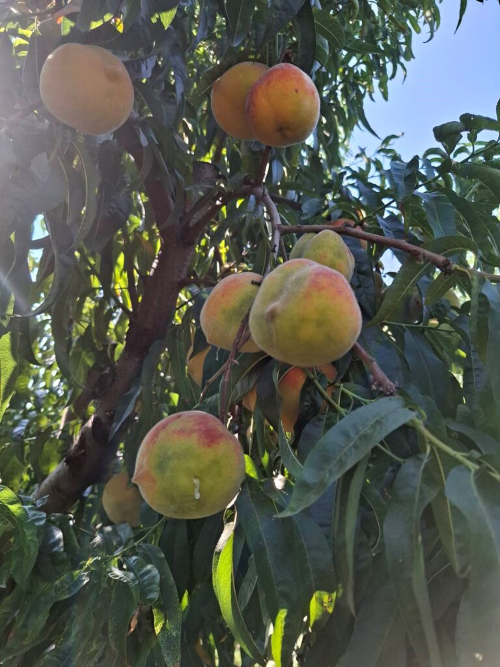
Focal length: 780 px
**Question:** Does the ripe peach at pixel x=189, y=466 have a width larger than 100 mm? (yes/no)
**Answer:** no

